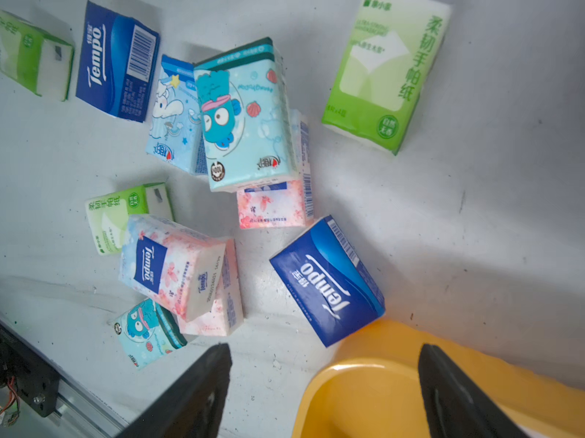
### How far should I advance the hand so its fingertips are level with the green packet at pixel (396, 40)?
Roughly 10.2 centimetres ahead of the tips.

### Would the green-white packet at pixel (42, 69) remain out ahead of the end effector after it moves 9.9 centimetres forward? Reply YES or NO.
YES

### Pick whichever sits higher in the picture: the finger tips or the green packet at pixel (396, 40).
In the picture, the green packet at pixel (396, 40) appears higher than the finger tips.

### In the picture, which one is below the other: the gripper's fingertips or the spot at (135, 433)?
The spot at (135, 433) appears below the gripper's fingertips in the picture.

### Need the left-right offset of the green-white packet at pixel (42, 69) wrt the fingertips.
Best guess: 26.7 centimetres left.

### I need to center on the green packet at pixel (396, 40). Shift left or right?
It's right for the green packet at pixel (396, 40).

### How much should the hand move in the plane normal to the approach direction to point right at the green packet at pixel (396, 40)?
The gripper should go 3.9 centimetres right and 11.0 centimetres up.

